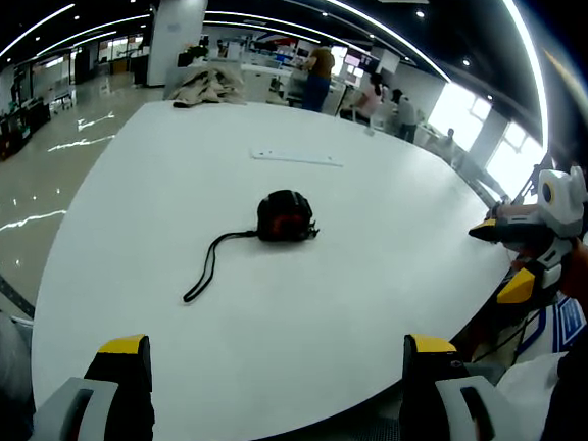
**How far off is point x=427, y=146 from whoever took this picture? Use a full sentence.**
The distance between the camera and point x=427, y=146 comes out to 4247 millimeters.

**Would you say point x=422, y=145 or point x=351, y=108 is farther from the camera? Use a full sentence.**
Of point x=422, y=145 and point x=351, y=108, the camera is farther from point x=422, y=145.

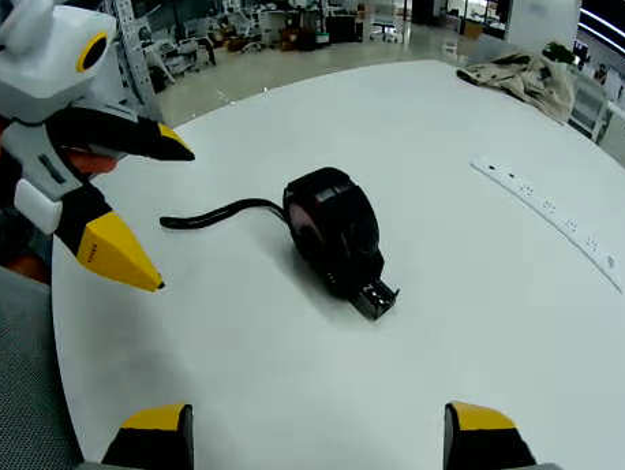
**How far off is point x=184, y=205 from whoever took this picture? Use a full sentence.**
The distance between the camera and point x=184, y=205 comes out to 336 millimeters.

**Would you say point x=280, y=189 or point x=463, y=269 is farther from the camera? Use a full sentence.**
Of point x=280, y=189 and point x=463, y=269, the camera is farther from point x=280, y=189.

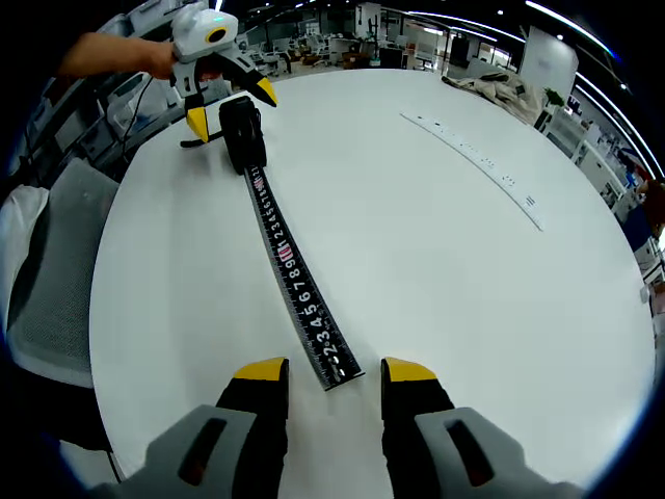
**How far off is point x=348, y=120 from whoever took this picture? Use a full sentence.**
The distance between the camera and point x=348, y=120 comes out to 305 millimeters.

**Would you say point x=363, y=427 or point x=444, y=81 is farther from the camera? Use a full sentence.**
Of point x=363, y=427 and point x=444, y=81, the camera is farther from point x=444, y=81.

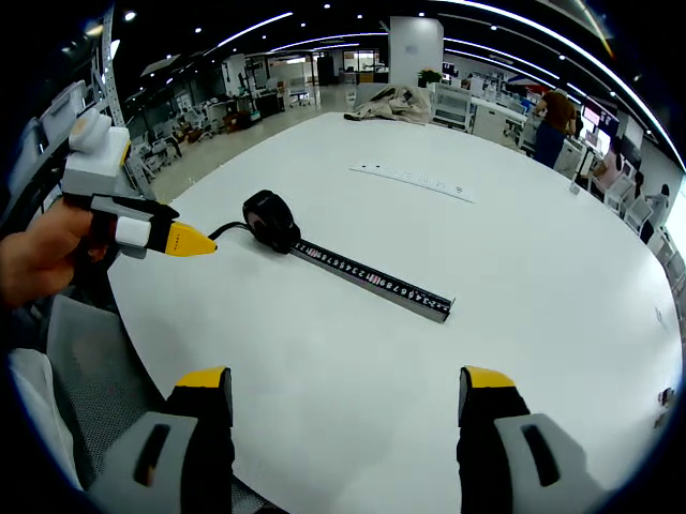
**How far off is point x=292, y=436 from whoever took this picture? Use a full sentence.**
The distance between the camera and point x=292, y=436 comes out to 178 millimeters.

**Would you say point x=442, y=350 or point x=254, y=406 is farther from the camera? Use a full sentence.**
Of point x=442, y=350 and point x=254, y=406, the camera is farther from point x=442, y=350.

